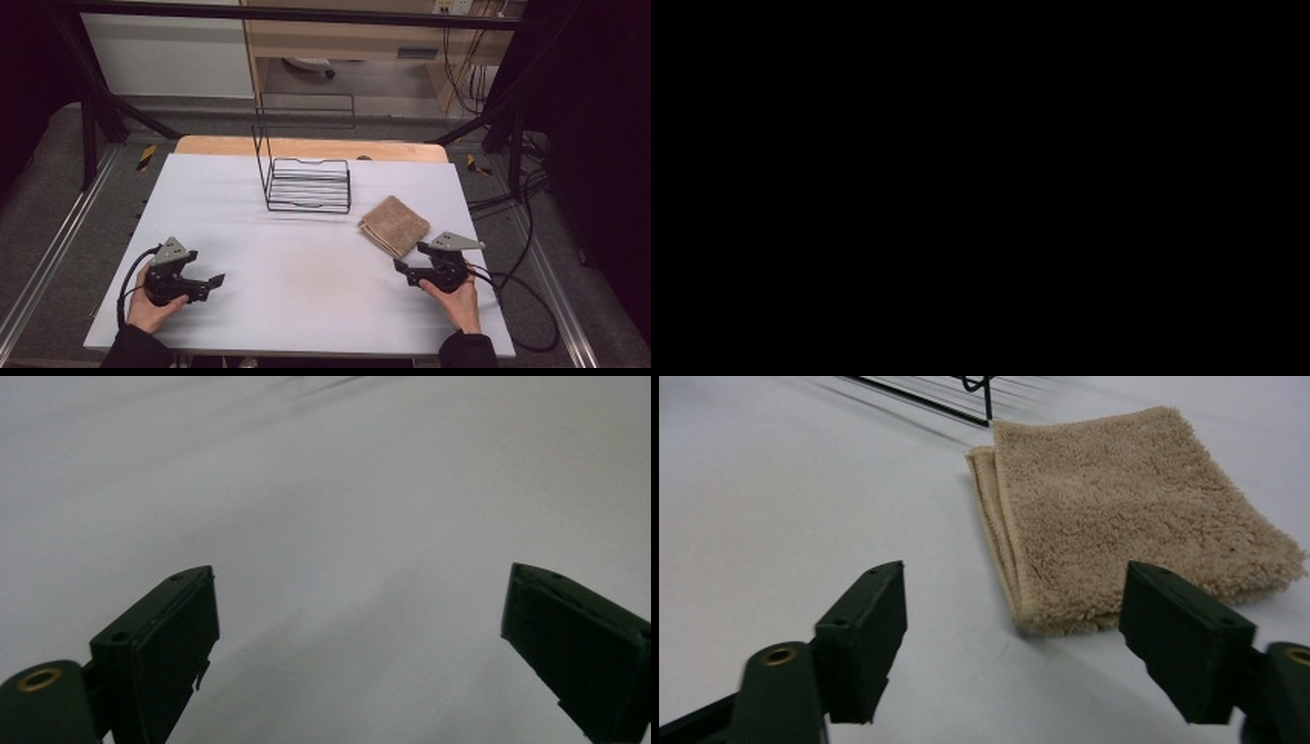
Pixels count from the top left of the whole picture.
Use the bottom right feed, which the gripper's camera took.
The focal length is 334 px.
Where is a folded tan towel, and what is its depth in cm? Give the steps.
Position in the image: (1134, 507)
Edge pixels: (988, 536), (1238, 489)
Apparent size = sqrt((1238 - 988)^2 + (536 - 489)^2) = 254 px
Physical size ≈ 13.1 cm
Depth = focal length * physical size / apparent size = 334 * 13.1 / 254 = 17.2 cm
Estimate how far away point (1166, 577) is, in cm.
8.4
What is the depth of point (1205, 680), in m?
0.07
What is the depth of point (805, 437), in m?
0.26
